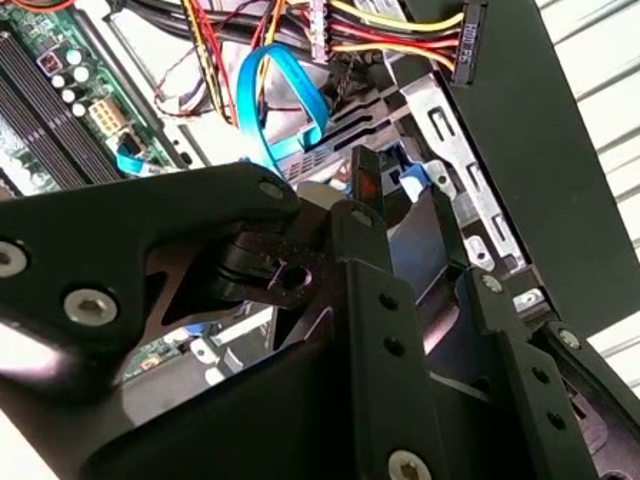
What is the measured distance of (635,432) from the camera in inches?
3.96

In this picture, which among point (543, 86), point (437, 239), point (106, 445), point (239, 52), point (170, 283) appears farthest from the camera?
point (239, 52)

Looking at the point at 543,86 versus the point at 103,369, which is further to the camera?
the point at 543,86

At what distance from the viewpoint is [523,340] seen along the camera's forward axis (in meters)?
0.11

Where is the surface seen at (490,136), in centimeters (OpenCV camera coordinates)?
(5.7, -3.5, 18.5)

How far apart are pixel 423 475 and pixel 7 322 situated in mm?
51

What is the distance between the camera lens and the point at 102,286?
0.07m

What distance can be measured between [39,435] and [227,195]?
0.05m

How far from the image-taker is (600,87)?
347mm

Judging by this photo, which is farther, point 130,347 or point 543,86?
point 543,86

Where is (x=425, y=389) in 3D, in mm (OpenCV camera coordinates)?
(15, 21, 79)

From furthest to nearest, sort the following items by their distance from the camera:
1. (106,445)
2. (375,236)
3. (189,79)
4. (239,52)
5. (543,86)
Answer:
(189,79), (239,52), (543,86), (375,236), (106,445)

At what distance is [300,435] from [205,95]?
0.28m

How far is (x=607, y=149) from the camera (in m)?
0.36

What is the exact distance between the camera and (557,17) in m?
0.33

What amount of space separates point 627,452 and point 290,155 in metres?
0.20

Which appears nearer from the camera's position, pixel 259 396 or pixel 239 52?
pixel 259 396

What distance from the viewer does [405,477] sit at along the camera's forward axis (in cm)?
6.5

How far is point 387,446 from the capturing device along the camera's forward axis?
0.221ft

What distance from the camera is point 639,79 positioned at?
1.125 ft

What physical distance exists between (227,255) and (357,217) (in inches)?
1.23

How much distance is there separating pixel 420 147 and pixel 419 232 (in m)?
0.07

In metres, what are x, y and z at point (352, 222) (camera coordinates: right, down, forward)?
(0.007, -0.004, 0.120)
